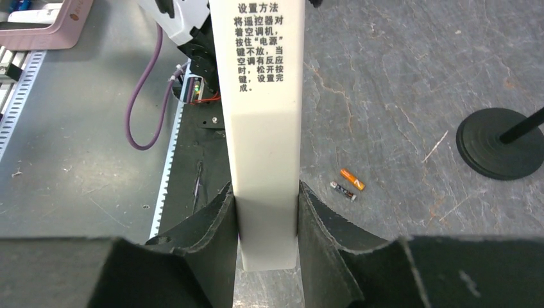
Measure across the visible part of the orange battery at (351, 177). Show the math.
Actual size ≈ 4.3 cm
Edge pixels: (341, 169), (363, 188)
Apparent size = sqrt((363 - 341)^2 + (188 - 169)^2) = 29 px
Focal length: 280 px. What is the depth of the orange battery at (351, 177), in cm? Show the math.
Distance from the camera = focal length * actual size / apparent size = 280 * 4.3 / 29 = 41.5 cm
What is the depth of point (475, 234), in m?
0.39
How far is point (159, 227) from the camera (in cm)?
44.4
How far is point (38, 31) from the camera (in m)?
0.56
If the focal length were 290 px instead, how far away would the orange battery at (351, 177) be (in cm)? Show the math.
Distance from the camera = focal length * actual size / apparent size = 290 * 4.3 / 29 = 43.0 cm
